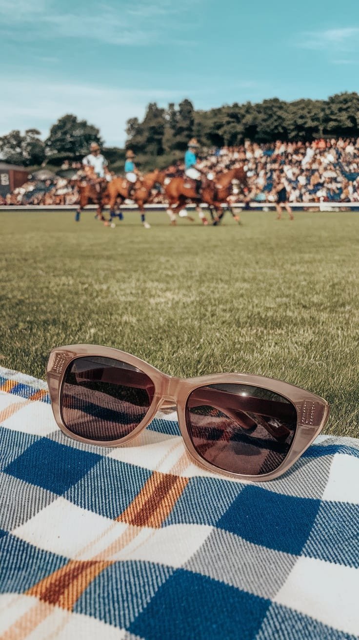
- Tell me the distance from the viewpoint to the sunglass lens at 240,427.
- 13.5 inches
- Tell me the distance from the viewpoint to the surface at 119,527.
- 12.1 inches
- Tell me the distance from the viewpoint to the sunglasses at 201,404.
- 13.9 inches
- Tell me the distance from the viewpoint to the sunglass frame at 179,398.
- 14.0 inches
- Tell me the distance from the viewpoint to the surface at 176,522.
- 12.1 inches
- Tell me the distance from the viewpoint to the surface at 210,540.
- 11.5 inches
